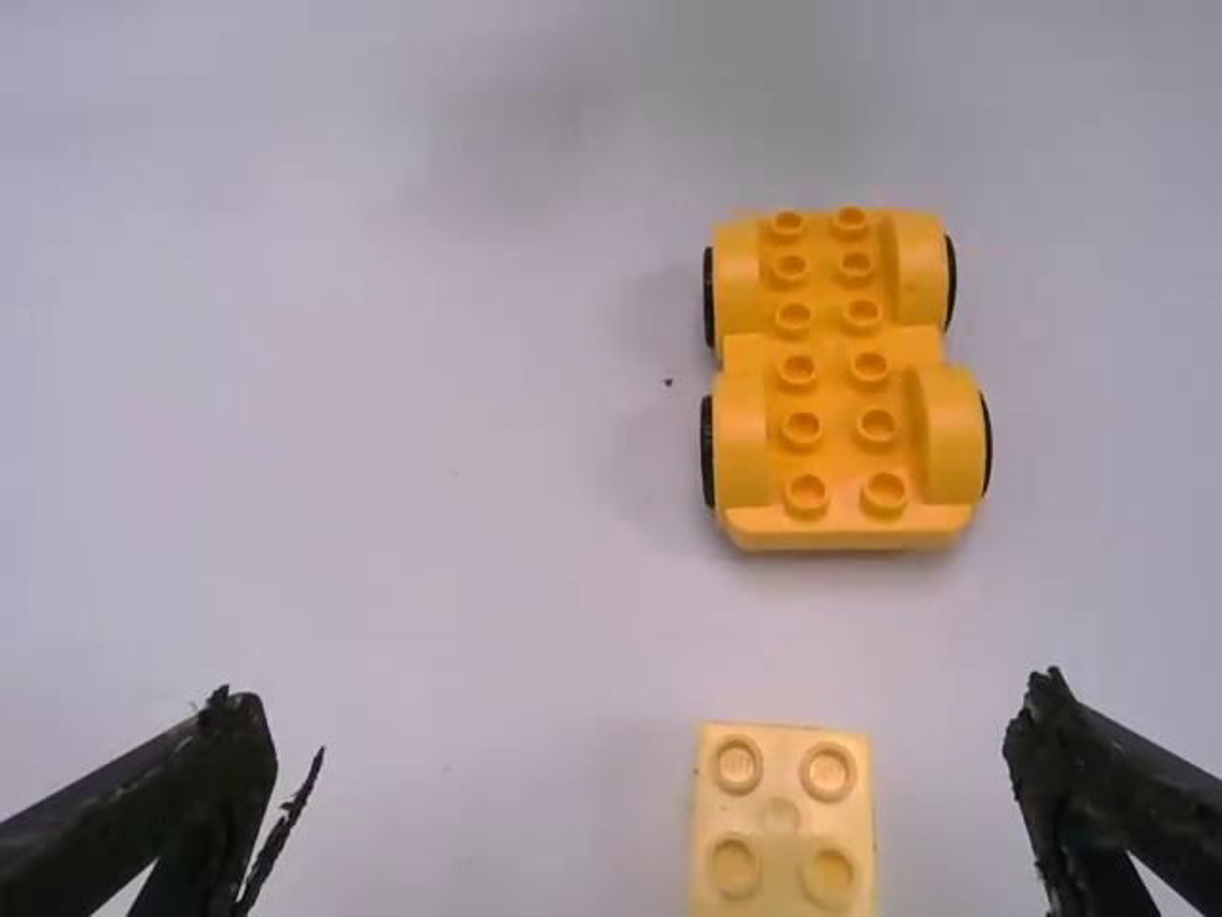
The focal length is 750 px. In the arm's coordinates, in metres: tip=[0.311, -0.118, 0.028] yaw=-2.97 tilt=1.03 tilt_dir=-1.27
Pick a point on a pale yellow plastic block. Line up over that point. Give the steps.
Pale yellow plastic block: at (783, 812)
Spot straight below the gripper: (686, 794)
Gap right in the image ~ 0.017 m
Gap up in the image ~ -0.003 m
Image right, in the arm's axes = (cos(yaw), sin(yaw)) = (cos(-2.97), sin(-2.97)) = (-0.985, -0.171)
Image up, in the arm's axes = (-sin(yaw), cos(yaw)) = (0.171, -0.985)
Move = gap right * image right + gap up * image up = 0.017 * (-0.985, -0.171) + (-0.003) * (0.171, -0.985) = (-0.017, 0.000) m
New position = tip + move = (0.311, -0.118) + (-0.017, 0.000) = (0.294, -0.118) m
Length of the move = sqrt((-0.017)**2 + 0.000**2) = 0.017 m
Already lined up (within 0.02 m)? 0.017 < 0.02, so yes
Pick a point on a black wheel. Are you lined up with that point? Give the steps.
Black wheel: at (707, 405)
Spot straight below the gripper: (686, 794)
Gap right in the image ~ 0.010 m
Gap up in the image ~ 0.080 m
Image right, in the arm's axes = (cos(yaw), sin(yaw)) = (cos(-2.97), sin(-2.97)) = (-0.985, -0.171)
Image up, in the arm's axes = (-sin(yaw), cos(yaw)) = (0.171, -0.985)
Move = gap right * image right + gap up * image up = 0.010 * (-0.985, -0.171) + 0.080 * (0.171, -0.985) = (0.004, -0.081) m
New position = tip + move = (0.311, -0.118) + (0.004, -0.081) = (0.315, -0.199) m
Length of the move = sqrt(0.004**2 + (-0.081)**2) = 0.081 m
Lined up (within 0.02 m)? 0.081 >= 0.02, so no
